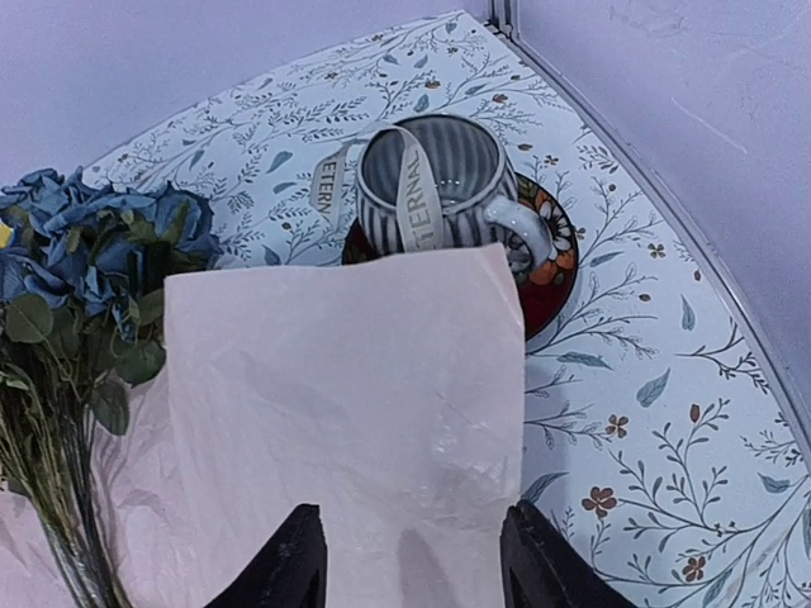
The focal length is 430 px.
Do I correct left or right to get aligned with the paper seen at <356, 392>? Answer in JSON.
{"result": "left"}
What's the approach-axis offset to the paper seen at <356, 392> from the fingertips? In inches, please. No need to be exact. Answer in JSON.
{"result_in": 3}
